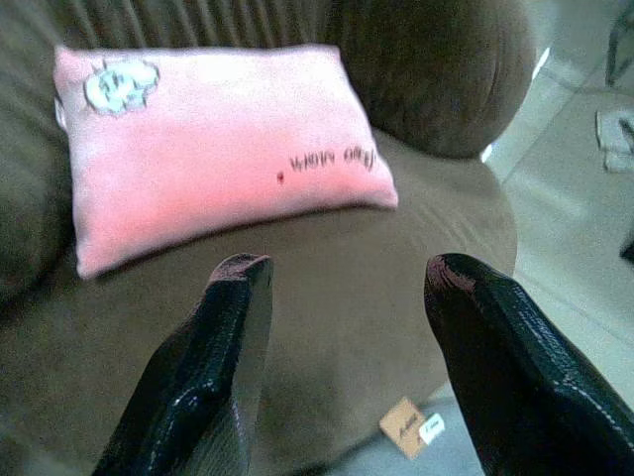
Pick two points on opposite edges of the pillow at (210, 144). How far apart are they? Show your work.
True size ~ 35.4 cm
Opposite edges: (71, 163), (368, 124)
Size in the image = sqrt((368 - 71)**2 + (163 - 124)**2) = 300 px
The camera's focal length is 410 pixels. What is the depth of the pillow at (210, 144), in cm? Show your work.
Depth = focal length * true size / size in the image = 410 * 35.4 / 300 = 48.4 cm
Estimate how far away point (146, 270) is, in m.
0.489
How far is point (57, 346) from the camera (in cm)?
44.4
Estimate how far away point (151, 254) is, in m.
0.502
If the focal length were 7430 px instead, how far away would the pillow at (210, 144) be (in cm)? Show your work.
Depth = focal length * true size / size in the image = 7430 * 35.4 / 300 = 876.7 cm
